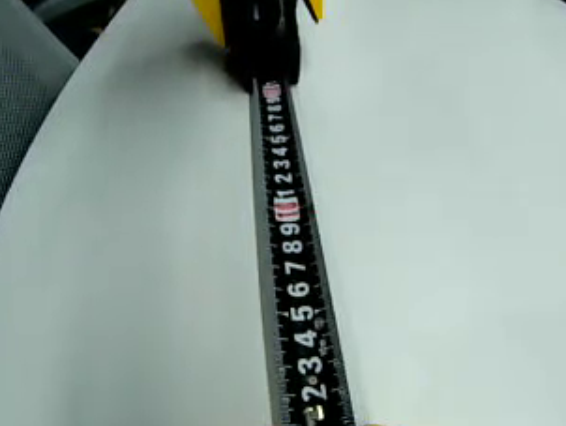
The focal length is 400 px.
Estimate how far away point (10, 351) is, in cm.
14.4
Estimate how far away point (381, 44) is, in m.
0.266
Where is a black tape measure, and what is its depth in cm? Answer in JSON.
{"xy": [315, 417], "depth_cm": 12.0}
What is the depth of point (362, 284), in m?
0.158
